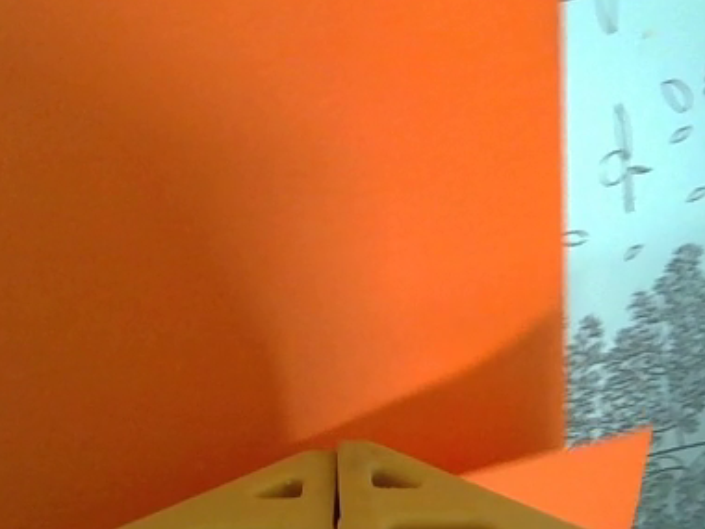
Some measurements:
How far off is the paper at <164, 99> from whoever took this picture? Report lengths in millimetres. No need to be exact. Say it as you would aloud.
Eighty-one millimetres
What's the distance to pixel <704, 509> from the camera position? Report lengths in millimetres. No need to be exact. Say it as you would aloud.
One hundred ninety millimetres
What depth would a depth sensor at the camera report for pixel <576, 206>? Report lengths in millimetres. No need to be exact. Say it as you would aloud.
One hundred twenty-nine millimetres
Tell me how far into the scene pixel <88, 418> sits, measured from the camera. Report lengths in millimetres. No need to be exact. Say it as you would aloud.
Eighty-seven millimetres
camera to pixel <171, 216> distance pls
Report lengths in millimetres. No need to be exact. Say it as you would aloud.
Eighty-six millimetres
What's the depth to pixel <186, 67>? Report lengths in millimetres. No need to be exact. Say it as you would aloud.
Eighty-two millimetres
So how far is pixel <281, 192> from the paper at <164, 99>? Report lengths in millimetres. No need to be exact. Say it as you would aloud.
Twenty millimetres
